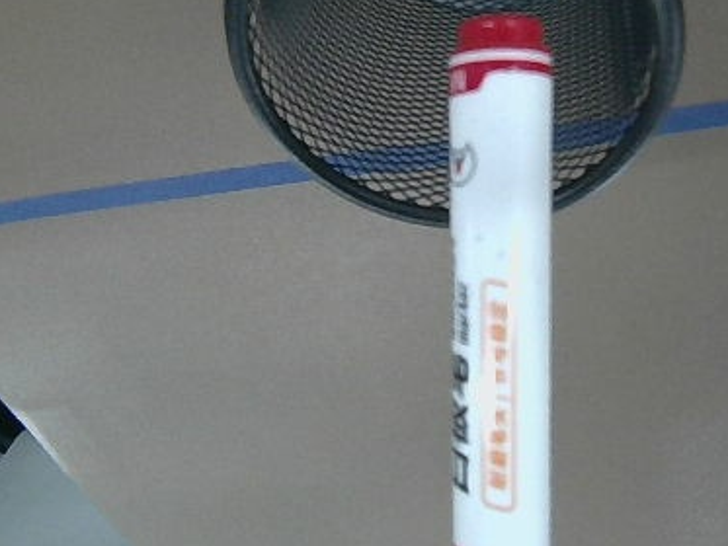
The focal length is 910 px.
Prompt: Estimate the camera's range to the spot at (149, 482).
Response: Approx. 0.501 m.

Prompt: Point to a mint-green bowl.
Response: Not in frame.

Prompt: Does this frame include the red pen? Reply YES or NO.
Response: YES.

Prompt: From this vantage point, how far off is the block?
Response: Not visible.

